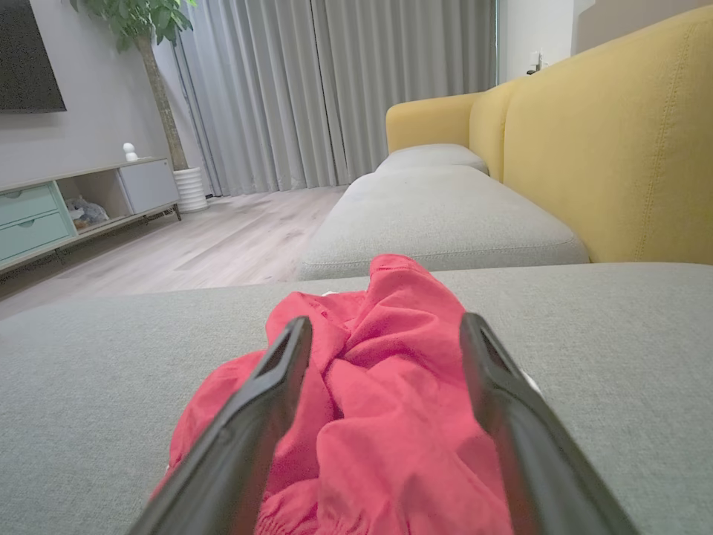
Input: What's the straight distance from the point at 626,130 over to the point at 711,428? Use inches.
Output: 21 in
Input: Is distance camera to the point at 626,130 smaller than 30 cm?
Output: no
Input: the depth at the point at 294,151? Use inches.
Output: 151 in
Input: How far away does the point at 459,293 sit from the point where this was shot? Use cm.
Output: 40 cm
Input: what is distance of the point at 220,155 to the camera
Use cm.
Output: 398 cm
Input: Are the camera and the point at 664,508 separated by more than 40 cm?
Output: no
